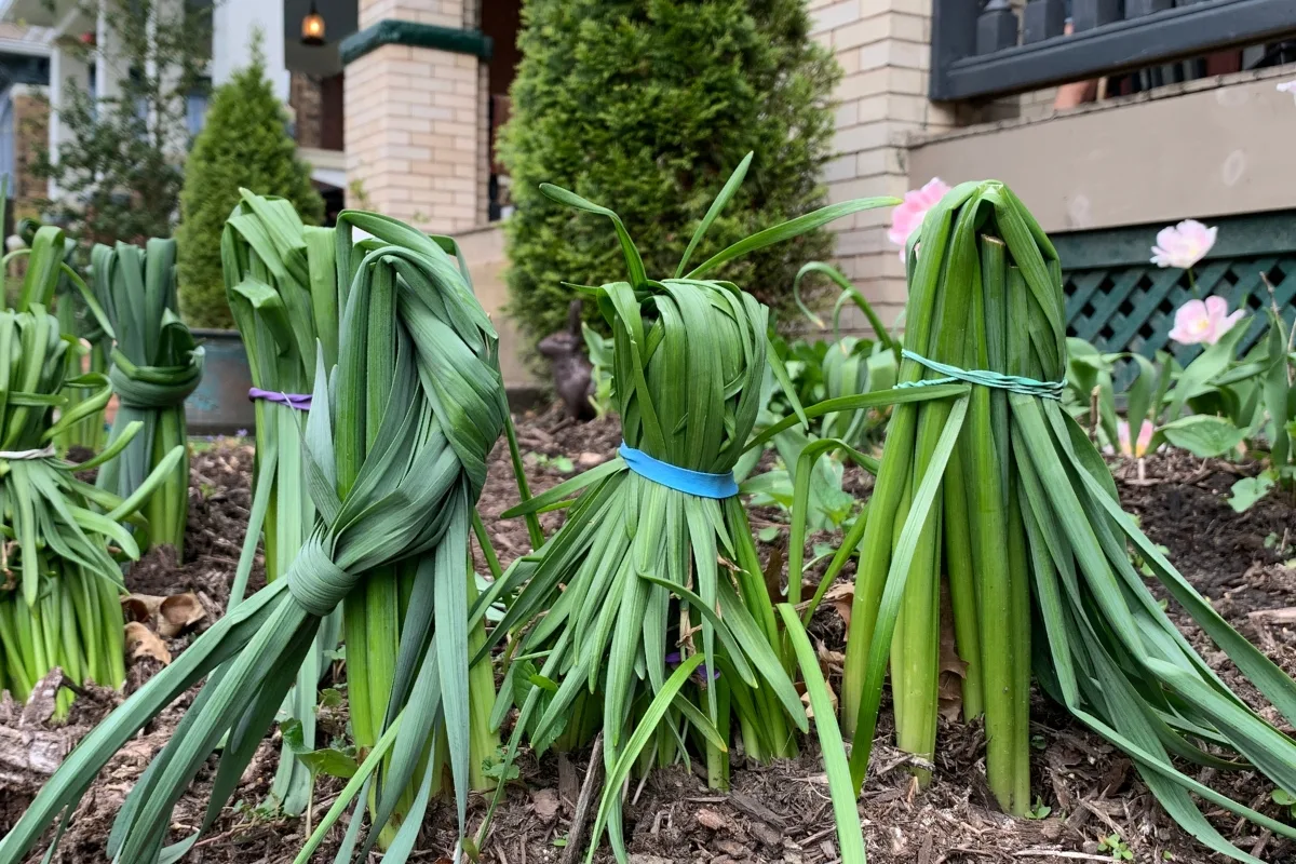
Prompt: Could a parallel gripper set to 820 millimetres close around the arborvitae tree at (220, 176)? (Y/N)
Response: Y.

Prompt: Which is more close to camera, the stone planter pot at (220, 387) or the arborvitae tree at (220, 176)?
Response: The stone planter pot.

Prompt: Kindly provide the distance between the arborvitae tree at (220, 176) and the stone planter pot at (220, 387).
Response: Approximately 1.638 metres.

